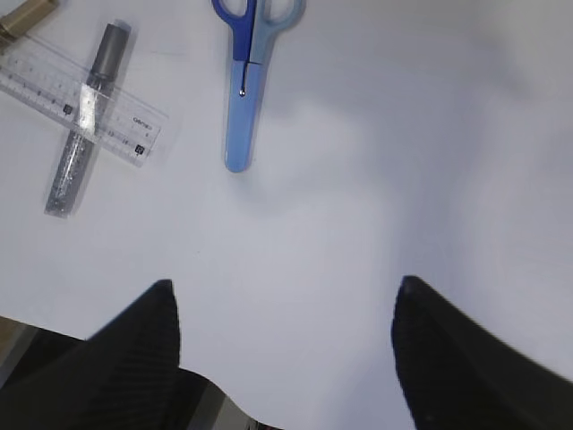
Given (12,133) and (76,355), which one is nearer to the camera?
(76,355)

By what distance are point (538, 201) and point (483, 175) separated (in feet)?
0.123

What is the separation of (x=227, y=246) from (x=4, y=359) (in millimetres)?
549

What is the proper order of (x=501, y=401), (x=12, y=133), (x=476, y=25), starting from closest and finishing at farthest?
1. (x=501, y=401)
2. (x=476, y=25)
3. (x=12, y=133)

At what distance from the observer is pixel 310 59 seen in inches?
10.75

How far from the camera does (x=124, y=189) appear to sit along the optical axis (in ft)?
0.986

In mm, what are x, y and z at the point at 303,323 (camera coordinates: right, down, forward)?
(11, 88, 307)

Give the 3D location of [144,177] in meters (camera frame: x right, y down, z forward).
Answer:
(-0.097, -0.014, 0.298)

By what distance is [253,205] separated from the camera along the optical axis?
29.5cm

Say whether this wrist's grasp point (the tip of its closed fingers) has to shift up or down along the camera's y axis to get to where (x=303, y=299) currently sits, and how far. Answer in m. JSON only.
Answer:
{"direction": "down", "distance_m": 0.045}

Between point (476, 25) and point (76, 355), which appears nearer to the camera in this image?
point (76, 355)

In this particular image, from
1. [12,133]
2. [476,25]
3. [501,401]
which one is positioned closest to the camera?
[501,401]

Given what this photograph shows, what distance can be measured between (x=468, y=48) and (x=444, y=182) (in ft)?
0.266

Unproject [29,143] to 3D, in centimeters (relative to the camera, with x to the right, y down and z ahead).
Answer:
(-17.4, -3.7, 29.9)

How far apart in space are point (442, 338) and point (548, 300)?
0.247 m

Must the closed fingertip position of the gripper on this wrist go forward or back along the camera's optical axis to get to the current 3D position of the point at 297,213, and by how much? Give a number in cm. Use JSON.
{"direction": "forward", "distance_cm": 17.2}

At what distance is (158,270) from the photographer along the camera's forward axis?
1.015 ft

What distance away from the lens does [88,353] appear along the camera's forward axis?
8.2 cm

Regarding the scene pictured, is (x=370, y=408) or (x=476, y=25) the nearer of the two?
(x=476, y=25)

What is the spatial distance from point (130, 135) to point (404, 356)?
225 mm

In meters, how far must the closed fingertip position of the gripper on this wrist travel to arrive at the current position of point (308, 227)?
0.174

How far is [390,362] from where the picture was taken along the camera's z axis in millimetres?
308

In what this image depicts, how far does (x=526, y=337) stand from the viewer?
11.63 inches

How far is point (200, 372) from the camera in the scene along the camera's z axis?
32.1cm

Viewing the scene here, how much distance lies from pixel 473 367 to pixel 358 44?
22.8cm

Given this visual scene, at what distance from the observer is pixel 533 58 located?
261 mm

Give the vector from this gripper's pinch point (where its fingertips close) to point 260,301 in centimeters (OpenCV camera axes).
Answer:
(-1.8, 4.7, 18.6)
